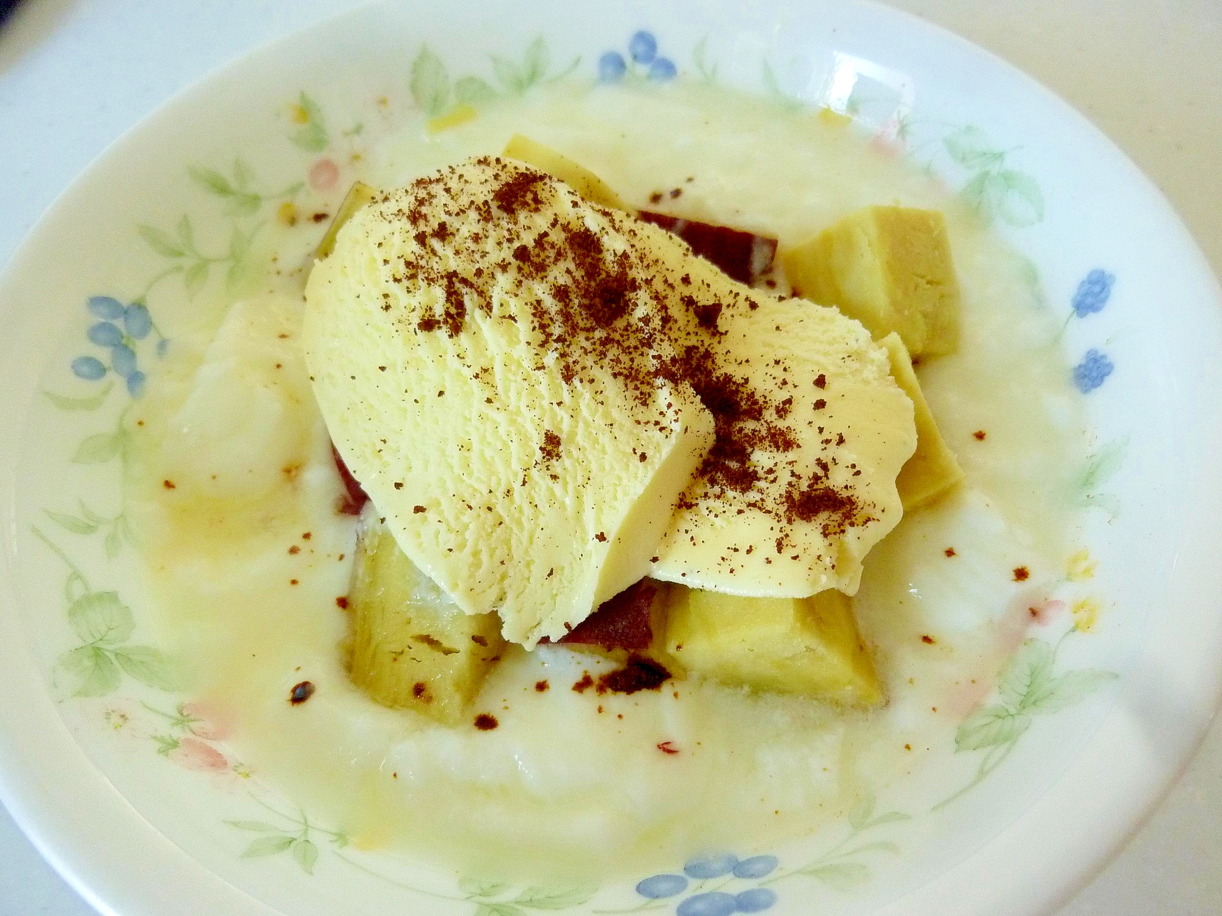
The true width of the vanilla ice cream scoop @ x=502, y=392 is 0.050 meters.
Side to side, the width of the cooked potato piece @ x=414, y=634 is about 0.022 meters.
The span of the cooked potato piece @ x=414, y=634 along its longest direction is 0.032 meters.
